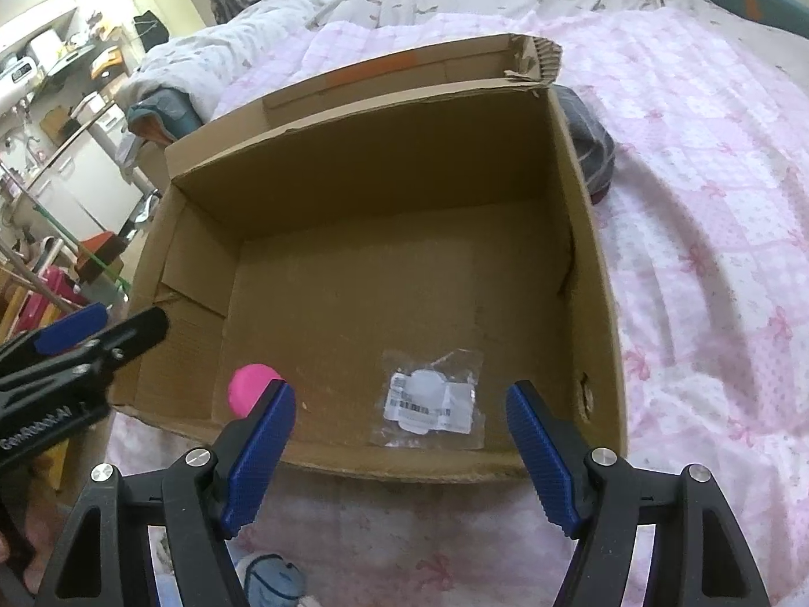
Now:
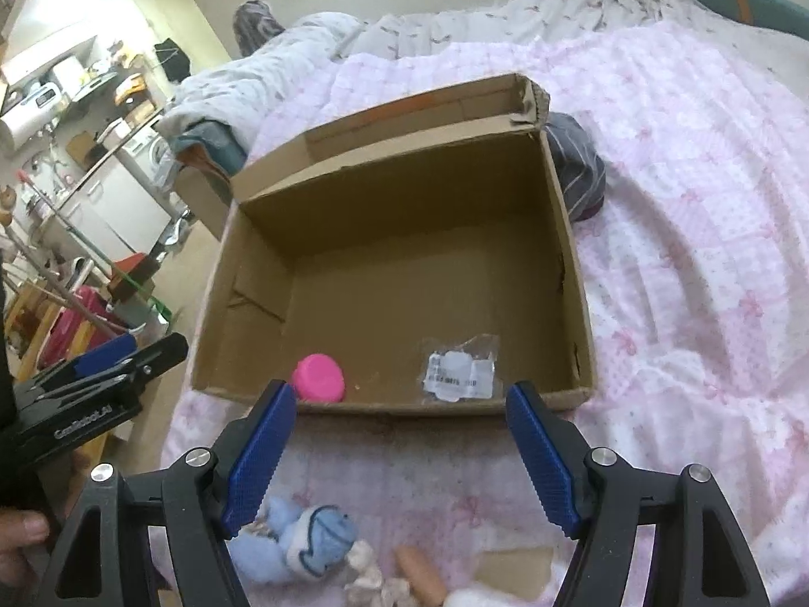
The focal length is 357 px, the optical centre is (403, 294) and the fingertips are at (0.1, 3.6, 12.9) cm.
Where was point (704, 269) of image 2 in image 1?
[732, 278]
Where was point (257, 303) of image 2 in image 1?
[190, 298]
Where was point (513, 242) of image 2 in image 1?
[503, 229]
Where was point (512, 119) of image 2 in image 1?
[510, 76]
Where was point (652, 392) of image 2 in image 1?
[671, 432]
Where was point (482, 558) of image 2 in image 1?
out of view
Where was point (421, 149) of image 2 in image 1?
[394, 105]
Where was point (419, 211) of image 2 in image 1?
[389, 187]
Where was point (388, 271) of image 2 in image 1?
[347, 261]
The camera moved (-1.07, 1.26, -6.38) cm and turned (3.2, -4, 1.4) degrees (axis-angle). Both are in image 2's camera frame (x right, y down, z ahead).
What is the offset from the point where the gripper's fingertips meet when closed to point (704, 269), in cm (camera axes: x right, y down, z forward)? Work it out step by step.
In image 1: (732, 278)
Lens distortion: too large to triangulate
Depth by eye ≈ 21.3 cm
Right of the camera ≈ 24.6 cm
Down from the camera ≈ -2.0 cm
From the fingertips = (right, down, depth) − fingertips = (24.6, -2.0, 21.3) − (0.1, 3.6, 12.9) = (24.5, -5.6, 8.4) cm
If I closed now, would that point be between the fingertips? no
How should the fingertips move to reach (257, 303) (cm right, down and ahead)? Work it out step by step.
In image 1: (190, 298)
Lens distortion: too large to triangulate
Depth by eye ≈ 32.4 cm
Right of the camera ≈ -14.1 cm
Down from the camera ≈ 0.9 cm
From the fingertips = (right, down, depth) − fingertips = (-14.1, 0.9, 32.4) − (0.1, 3.6, 12.9) = (-14.2, -2.7, 19.5) cm
If I closed now, would that point be between the fingertips? no
